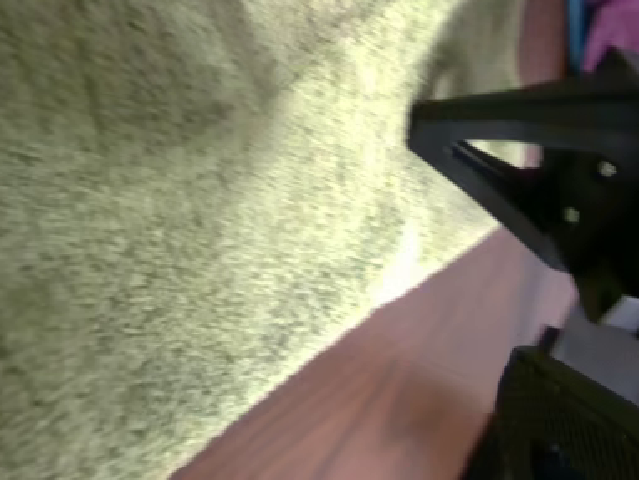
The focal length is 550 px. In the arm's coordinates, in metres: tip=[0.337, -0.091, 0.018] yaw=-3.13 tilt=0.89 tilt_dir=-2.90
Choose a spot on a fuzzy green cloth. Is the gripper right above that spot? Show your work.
Fuzzy green cloth: at (72, 79)
Spot straight below the gripper: (135, 314)
Offset right in the picture ≈ -0.010 m
Offset up in the picture ≈ 0.049 m
Picture right, in the arm's axes = (cos(yaw), sin(yaw)) = (cos(-3.13), sin(-3.13)) = (-1.000, -0.012)
Picture up, in the arm's axes = (-sin(yaw), cos(yaw)) = (0.012, -1.000)
Move = offset right · picture right + offset up · picture up = -0.010 · (-1.000, -0.012) + 0.049 · (0.012, -1.000) = (0.011, -0.049) m
New position = tip + move = (0.337, -0.091) + (0.011, -0.049) = (0.348, -0.140) m
Length of the move = √(0.011² + (-0.049)²) = 0.050 m
Lined up (within 0.02 m)? 0.050 ≥ 0.02, so no
